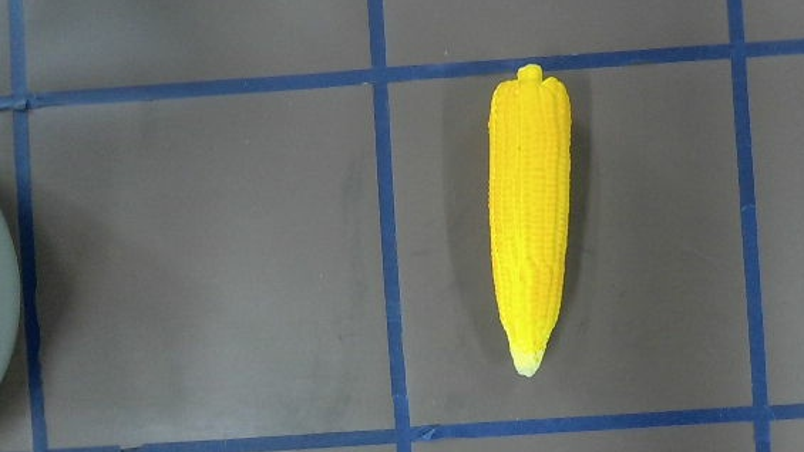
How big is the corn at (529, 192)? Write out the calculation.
Real size: about 18.9 cm
Opposite edges: (529, 64), (529, 375)
Size in pixels = 375 - 64 = 311 px
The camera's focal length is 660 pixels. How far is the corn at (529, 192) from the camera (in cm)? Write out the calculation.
Distance = focal length * real size / size in pixels = 660 * 18.9 / 311 = 40.1 cm
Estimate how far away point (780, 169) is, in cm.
42.8
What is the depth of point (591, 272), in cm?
43.1
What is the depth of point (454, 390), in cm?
43.4
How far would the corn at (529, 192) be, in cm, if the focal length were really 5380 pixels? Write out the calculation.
Distance = focal length * real size / size in pixels = 5380 * 18.9 / 311 = 327.0 cm
